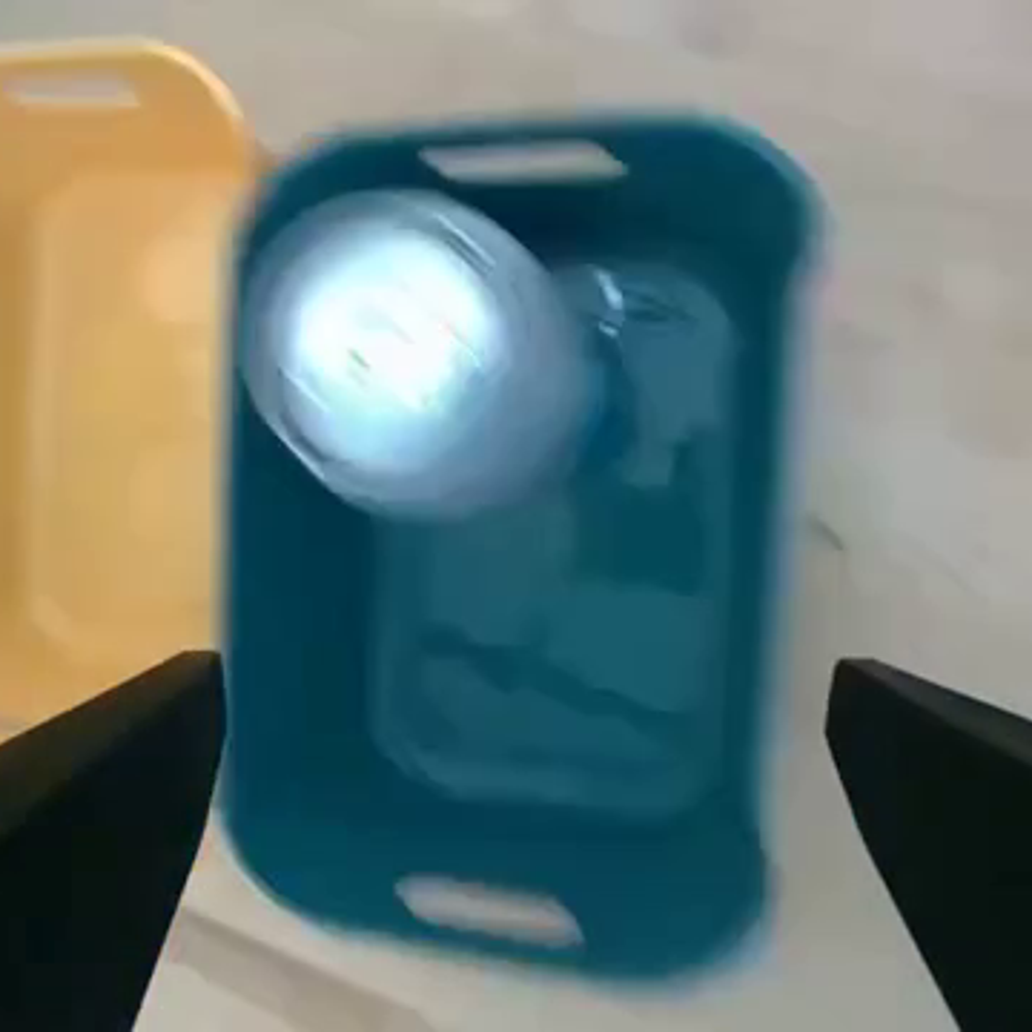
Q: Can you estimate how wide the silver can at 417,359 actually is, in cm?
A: around 6.0cm
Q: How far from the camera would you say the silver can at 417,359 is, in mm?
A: around 175mm
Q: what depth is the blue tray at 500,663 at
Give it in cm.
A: around 30.2cm
